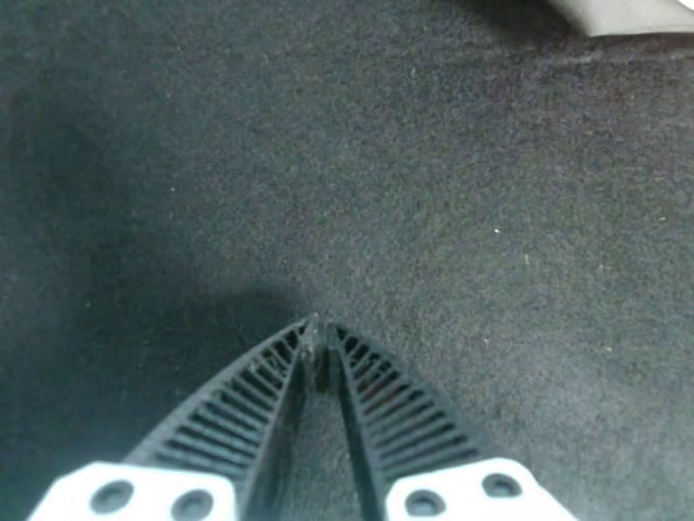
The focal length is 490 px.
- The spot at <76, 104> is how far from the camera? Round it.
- ~17cm
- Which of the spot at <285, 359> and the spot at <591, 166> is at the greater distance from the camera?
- The spot at <591, 166>
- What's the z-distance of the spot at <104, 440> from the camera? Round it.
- ~14cm
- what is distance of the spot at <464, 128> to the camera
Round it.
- ~17cm
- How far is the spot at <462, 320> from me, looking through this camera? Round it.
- ~16cm
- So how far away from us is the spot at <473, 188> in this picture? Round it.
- ~17cm
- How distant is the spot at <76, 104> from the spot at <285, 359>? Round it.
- ~12cm
